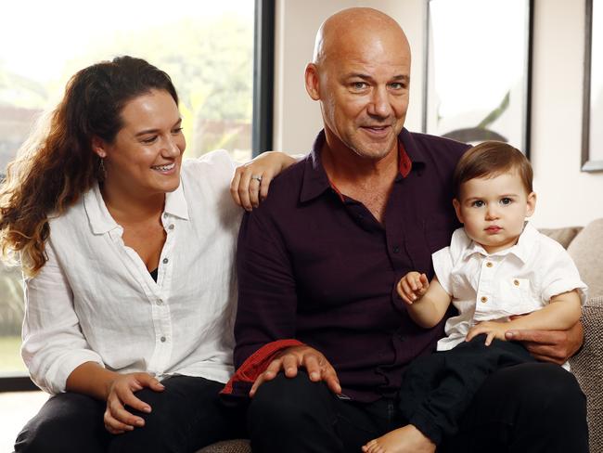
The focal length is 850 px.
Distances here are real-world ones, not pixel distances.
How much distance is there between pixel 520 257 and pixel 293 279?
1.67 feet

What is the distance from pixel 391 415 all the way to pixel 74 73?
1102 mm

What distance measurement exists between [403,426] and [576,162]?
196 cm

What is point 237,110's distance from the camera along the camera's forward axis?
507 centimetres

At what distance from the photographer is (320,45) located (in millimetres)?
2070

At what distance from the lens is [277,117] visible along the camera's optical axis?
495 cm

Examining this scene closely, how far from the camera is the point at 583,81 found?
3.30m

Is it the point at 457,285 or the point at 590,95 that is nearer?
the point at 457,285

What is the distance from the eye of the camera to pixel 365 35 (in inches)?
76.5

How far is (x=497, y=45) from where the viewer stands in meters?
3.85

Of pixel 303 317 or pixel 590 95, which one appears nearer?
pixel 303 317

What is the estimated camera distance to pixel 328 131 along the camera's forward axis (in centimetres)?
206

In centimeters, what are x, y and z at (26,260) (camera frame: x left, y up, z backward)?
(63, -8, -197)

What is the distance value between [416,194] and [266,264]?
1.26 feet

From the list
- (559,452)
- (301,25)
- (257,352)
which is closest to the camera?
(559,452)

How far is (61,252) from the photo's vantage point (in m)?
1.97

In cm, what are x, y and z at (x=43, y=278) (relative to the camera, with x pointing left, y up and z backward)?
(60, -12, -198)

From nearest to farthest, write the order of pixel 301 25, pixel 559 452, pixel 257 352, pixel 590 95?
1. pixel 559 452
2. pixel 257 352
3. pixel 590 95
4. pixel 301 25

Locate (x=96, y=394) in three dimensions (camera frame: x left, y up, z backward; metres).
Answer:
(0.45, -0.37, -1.87)

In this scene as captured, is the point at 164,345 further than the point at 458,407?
Yes

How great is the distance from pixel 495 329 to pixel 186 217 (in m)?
0.78

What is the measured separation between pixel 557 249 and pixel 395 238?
0.35 m

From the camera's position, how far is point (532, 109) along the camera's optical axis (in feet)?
11.9
